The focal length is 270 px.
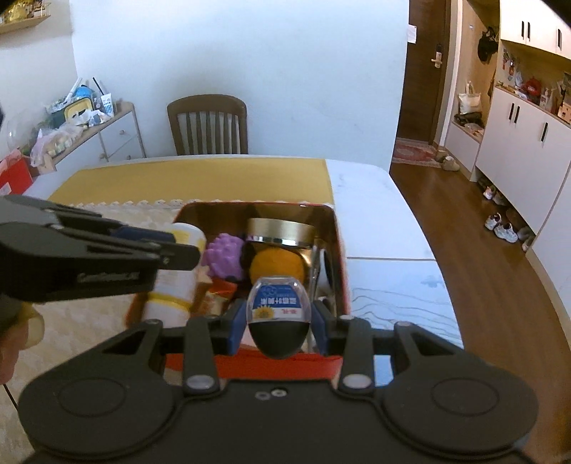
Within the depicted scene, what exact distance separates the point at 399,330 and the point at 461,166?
2827 mm

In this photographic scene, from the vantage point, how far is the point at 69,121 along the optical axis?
74.8cm

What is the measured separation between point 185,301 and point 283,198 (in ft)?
0.830

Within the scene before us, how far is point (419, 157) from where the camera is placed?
7.548 feet

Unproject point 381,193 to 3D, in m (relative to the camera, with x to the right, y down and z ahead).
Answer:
(0.179, -0.089, 0.436)

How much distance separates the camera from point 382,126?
110.3cm

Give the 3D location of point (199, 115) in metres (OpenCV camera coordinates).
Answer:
(-0.370, -0.593, 1.082)

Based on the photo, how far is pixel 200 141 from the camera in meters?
1.176

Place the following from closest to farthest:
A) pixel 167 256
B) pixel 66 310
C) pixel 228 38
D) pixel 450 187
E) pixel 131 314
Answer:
pixel 167 256, pixel 131 314, pixel 66 310, pixel 228 38, pixel 450 187

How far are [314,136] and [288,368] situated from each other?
1168mm

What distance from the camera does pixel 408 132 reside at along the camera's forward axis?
2.512m

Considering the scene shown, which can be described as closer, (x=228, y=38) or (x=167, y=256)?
(x=167, y=256)

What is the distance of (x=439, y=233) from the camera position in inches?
58.60

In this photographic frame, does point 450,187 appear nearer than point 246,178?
No

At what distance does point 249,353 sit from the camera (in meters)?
0.174

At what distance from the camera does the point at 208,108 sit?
1016 mm

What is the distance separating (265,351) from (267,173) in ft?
1.302

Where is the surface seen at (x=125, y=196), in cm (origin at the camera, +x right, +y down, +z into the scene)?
(-29.9, -9.3, 44.8)

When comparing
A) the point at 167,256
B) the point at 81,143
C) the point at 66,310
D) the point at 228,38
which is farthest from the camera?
the point at 228,38

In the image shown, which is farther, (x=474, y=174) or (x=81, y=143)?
(x=474, y=174)

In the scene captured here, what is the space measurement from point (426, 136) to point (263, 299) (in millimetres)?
3182

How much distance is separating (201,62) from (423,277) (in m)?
1.178

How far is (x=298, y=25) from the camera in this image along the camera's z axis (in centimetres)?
81.5
